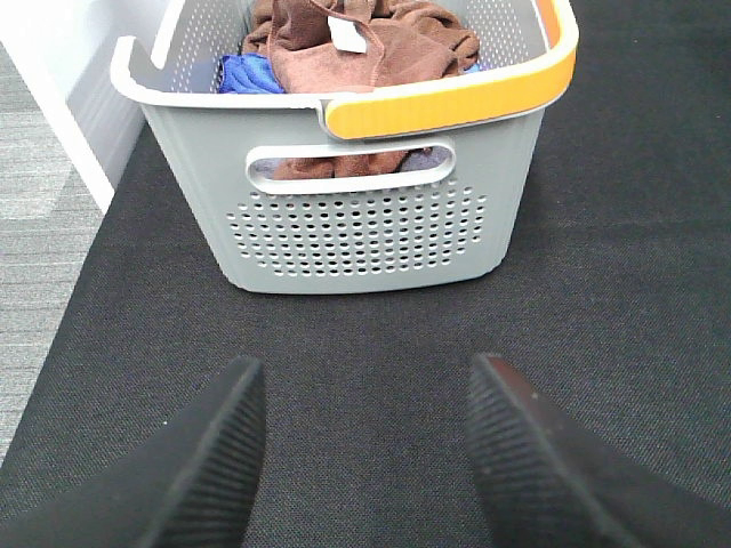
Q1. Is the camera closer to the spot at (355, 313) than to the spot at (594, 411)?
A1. No.

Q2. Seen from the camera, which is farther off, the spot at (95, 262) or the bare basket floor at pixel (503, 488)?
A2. Not in this picture.

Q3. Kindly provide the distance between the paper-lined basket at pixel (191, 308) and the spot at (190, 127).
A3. Not found.

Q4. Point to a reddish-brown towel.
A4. (367, 47)

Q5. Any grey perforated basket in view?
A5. Yes.

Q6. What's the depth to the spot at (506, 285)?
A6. Roughly 43.8 centimeters.

